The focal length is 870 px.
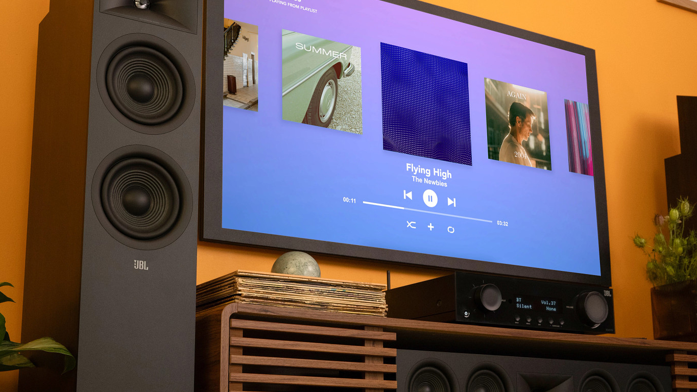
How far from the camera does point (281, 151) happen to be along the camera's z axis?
207 cm

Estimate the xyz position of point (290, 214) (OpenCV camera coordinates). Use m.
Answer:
(-0.14, 0.04, 2.06)

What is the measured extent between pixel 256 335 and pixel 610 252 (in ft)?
4.61

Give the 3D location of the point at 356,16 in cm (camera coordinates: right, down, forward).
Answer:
(2, -47, 227)

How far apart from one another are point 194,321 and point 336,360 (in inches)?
12.4

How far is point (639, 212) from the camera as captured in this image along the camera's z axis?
2.73 meters

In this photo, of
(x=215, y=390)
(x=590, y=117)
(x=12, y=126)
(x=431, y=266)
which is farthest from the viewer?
(x=590, y=117)

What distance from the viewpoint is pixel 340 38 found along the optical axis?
2227 millimetres

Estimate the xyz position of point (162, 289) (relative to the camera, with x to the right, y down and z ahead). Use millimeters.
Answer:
(-300, 150, 1386)

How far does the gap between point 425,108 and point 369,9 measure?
30 cm

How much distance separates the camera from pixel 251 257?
6.68ft

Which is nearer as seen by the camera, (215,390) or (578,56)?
(215,390)

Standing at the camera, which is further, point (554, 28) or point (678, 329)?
point (554, 28)

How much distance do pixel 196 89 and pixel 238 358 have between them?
0.47 meters

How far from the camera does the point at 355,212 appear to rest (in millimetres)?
2160

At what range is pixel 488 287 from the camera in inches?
68.8

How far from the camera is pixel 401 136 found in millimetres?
2267

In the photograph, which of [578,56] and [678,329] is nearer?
[678,329]

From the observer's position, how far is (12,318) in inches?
67.8

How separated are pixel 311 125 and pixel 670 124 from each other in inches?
53.8

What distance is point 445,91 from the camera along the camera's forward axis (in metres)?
2.37

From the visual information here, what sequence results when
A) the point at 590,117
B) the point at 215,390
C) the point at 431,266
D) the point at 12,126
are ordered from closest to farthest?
the point at 215,390
the point at 12,126
the point at 431,266
the point at 590,117

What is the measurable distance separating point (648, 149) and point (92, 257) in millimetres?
2017
